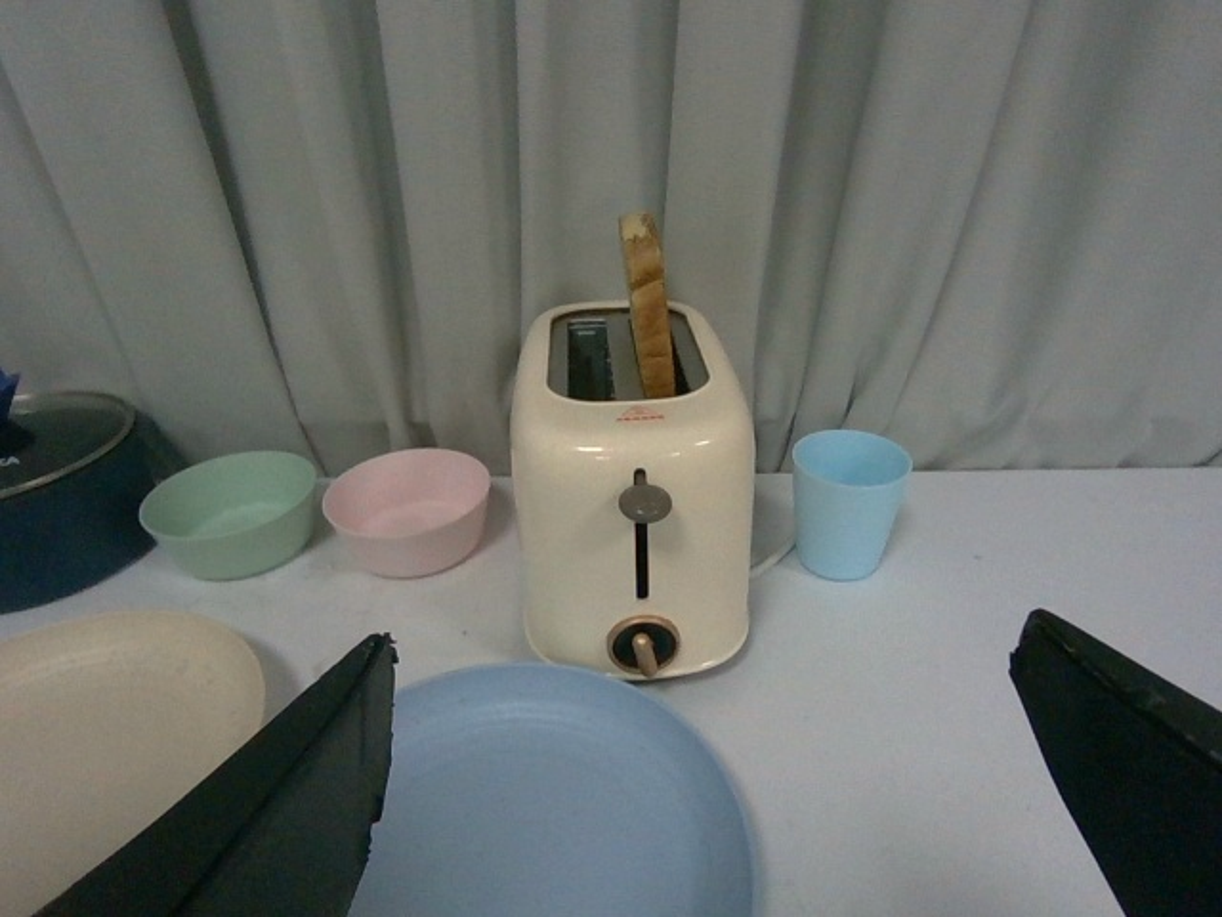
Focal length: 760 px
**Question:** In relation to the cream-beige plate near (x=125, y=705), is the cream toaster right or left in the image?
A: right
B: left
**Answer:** A: right

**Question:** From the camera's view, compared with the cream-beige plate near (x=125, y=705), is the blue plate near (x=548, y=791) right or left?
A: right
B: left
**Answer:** A: right

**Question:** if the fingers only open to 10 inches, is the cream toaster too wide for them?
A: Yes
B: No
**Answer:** B: No

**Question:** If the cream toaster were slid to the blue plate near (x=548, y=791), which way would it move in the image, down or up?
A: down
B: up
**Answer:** A: down

